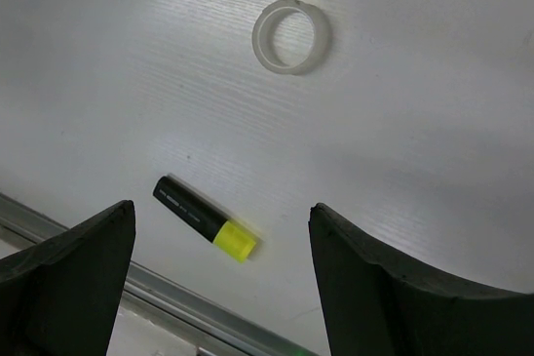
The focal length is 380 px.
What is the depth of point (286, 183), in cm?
31.5
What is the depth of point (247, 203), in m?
0.334
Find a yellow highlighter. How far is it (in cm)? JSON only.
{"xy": [193, 210], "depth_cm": 34.1}
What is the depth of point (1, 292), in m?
0.067
